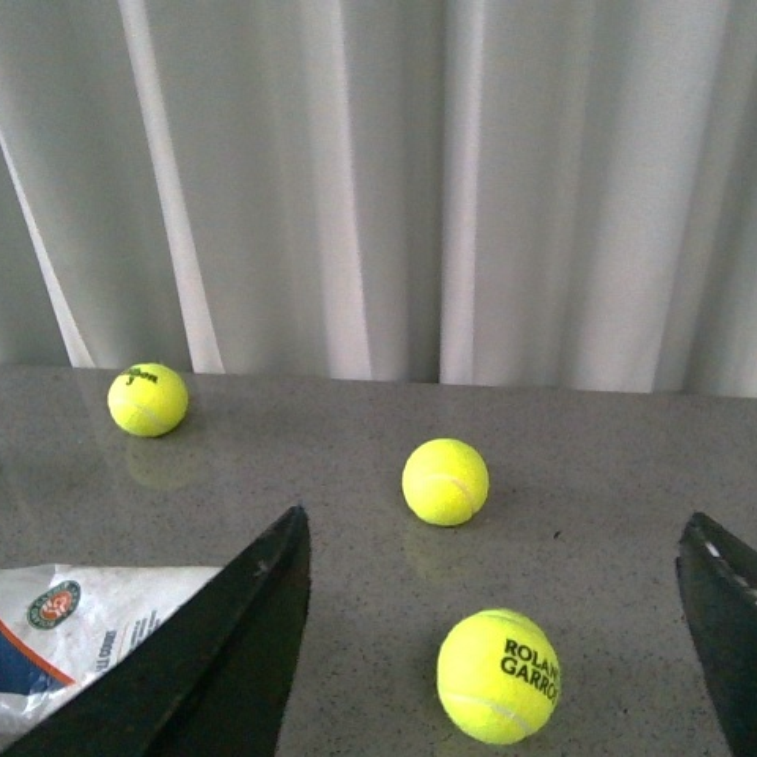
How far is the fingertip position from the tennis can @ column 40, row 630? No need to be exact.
0.35 meters.
